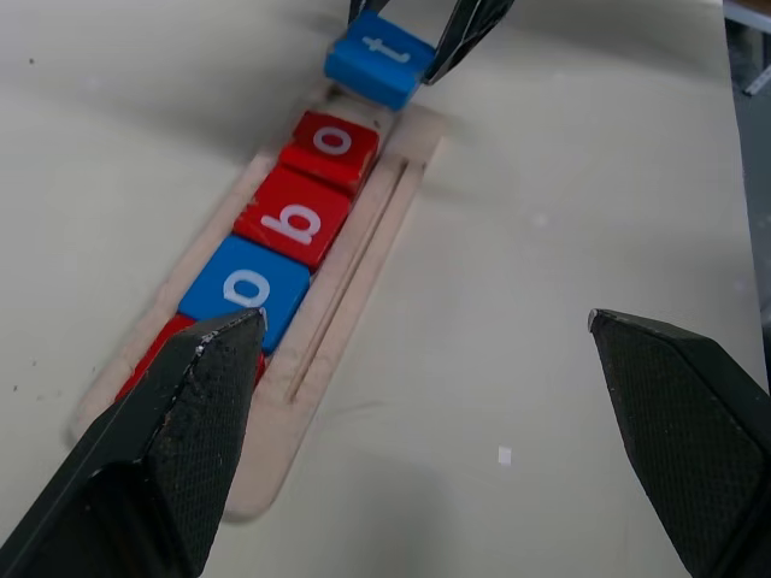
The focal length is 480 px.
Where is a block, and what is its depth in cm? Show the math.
Location: (245, 276)
Edge pixels: (202, 270), (292, 313)
Span in the image = √((292 - 202)² + (313 - 270)²) = 100 px
Actual span ≈ 3.1 cm
Depth = focal length × actual span / span in the image = 480 × 3.1 / 100 = 14.9 cm
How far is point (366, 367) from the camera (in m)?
0.15
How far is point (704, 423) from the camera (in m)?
0.07
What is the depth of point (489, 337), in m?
0.16
